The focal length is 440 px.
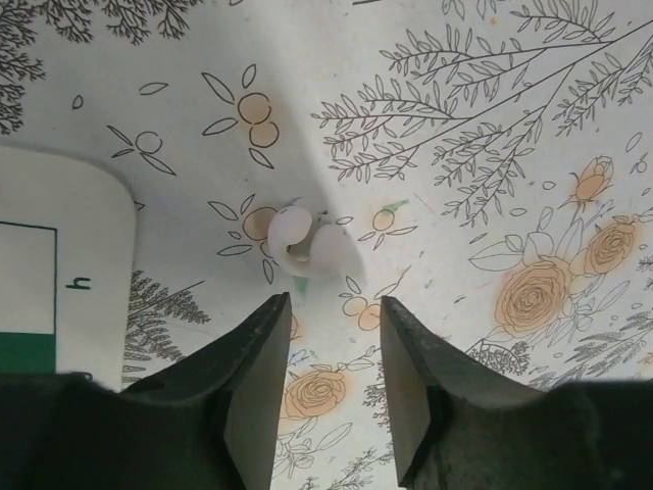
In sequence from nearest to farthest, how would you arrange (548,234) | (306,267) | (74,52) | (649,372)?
(74,52), (306,267), (548,234), (649,372)

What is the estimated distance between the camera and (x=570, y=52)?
0.15 metres

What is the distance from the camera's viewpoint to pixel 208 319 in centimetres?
15.7

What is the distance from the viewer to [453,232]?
16.7 centimetres

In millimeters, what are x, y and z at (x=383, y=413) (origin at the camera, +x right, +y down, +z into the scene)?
(26, 79, 203)

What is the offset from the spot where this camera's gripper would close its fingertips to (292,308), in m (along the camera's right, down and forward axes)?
(-0.015, 0.003, 0.015)

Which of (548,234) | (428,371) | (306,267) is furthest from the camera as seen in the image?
(548,234)

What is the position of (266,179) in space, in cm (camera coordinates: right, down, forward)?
(-1.9, -2.1, 14.0)

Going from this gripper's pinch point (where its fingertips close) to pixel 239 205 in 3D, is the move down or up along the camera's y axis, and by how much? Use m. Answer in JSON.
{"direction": "up", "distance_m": 0.033}

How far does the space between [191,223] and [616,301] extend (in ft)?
0.67

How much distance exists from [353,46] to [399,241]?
69mm

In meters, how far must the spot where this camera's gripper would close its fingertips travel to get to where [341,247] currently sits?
0.02

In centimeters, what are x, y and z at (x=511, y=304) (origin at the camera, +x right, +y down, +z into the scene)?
(8.3, 2.7, 19.3)

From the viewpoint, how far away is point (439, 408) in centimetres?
6.3

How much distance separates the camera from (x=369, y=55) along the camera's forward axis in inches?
5.15

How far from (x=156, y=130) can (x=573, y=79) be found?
0.461ft

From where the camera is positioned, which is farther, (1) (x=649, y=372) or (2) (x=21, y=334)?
(1) (x=649, y=372)

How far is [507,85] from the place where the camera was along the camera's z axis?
0.15 meters

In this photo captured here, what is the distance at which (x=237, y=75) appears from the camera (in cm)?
12.4

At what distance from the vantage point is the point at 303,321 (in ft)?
0.55

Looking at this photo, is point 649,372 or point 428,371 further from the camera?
point 649,372

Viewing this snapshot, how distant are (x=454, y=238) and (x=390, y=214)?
0.100 feet

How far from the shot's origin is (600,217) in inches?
7.26

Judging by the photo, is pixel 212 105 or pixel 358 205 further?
pixel 358 205

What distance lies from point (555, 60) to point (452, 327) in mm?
110

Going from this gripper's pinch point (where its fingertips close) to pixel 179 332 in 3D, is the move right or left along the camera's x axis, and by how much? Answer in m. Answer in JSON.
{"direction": "left", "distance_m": 0.054}

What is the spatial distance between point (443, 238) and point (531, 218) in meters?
0.04
